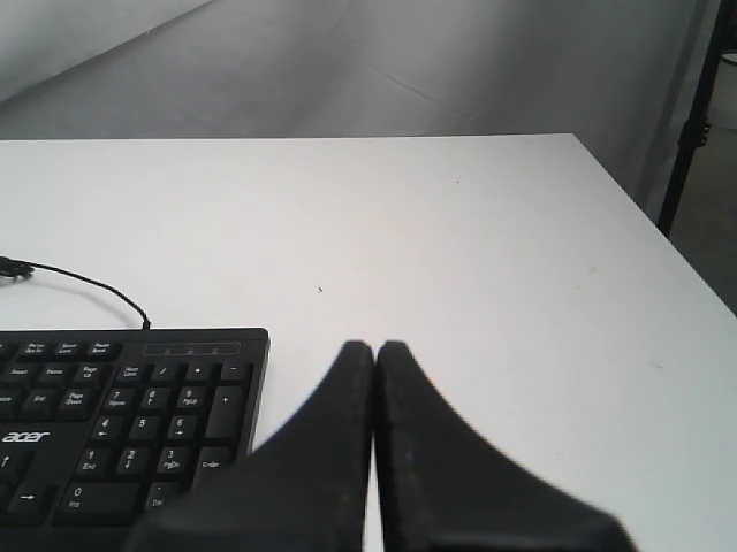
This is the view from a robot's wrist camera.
The spot at pixel (276, 355) sits three hundred seventy-seven millimetres from the camera.
The range from the camera to the spot at pixel (211, 52) is eight hundred sixty-one millimetres.
From the viewpoint of this photo, the spot at pixel (463, 339) is three hundred ninety-four millimetres away.
The image puts the spot at pixel (498, 357) at a depth of three hundred eighty millimetres.
